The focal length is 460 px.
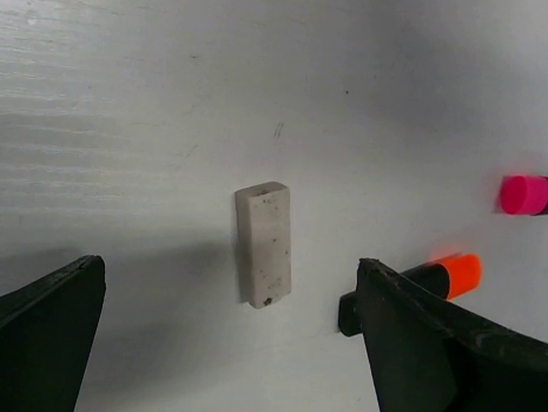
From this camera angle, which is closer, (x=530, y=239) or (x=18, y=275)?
(x=18, y=275)

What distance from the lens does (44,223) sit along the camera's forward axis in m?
0.15

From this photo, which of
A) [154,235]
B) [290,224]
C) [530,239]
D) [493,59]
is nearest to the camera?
[154,235]

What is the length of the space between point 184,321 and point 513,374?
0.15m

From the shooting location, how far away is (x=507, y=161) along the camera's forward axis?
308mm

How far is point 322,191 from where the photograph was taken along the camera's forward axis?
0.729 feet

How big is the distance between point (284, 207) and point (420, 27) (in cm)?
11.2

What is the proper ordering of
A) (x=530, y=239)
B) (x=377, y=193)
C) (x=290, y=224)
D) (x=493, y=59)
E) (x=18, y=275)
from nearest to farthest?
1. (x=18, y=275)
2. (x=290, y=224)
3. (x=377, y=193)
4. (x=493, y=59)
5. (x=530, y=239)

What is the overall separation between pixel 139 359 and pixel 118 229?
61mm

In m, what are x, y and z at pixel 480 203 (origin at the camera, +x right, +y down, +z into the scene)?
(0.132, -0.001, 0.305)

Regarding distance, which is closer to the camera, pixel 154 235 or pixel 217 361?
pixel 154 235

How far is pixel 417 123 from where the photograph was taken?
247 millimetres

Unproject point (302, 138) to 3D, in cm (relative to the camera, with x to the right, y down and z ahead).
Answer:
(1.2, -2.9, 20.6)

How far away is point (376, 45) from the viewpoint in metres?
0.21

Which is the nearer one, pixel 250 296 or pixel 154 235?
pixel 154 235

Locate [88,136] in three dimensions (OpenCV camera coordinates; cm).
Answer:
(-6.3, -2.4, 15.3)

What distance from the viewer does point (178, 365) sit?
204 millimetres

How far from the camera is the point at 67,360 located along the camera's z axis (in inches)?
4.59

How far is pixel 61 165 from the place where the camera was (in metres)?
0.15

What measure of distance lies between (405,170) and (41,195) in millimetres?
181

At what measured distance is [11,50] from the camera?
0.13 m

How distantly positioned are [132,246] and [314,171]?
0.09m
